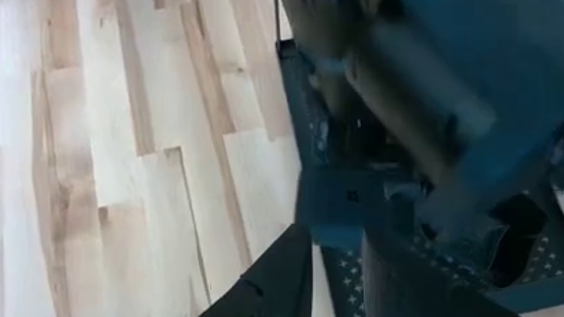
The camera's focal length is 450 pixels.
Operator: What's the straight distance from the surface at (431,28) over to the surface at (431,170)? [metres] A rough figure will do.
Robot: Straight line: 0.04 m.
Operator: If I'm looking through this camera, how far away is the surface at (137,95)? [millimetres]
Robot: About 480 mm from the camera.
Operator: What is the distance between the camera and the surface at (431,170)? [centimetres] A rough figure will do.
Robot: That's 13 cm.
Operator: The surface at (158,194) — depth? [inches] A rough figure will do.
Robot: 17 in.
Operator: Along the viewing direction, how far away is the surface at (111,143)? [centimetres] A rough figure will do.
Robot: Roughly 46 cm.
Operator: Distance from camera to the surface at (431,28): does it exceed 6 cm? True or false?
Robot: true
